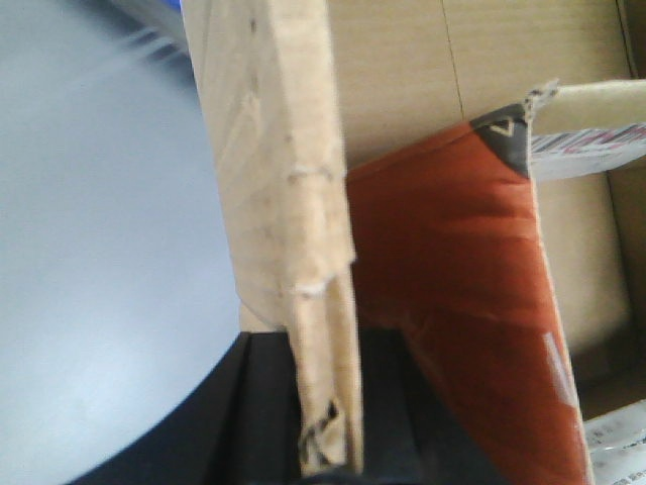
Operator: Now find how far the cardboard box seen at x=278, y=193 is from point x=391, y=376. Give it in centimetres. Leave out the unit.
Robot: 3.6
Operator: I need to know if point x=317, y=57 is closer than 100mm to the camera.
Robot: Yes
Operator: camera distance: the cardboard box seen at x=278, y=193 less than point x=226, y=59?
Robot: Yes
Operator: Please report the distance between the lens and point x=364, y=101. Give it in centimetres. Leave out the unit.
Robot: 27.8
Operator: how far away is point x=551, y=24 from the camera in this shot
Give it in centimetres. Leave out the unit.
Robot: 30.8
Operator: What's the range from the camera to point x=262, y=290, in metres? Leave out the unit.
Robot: 0.124
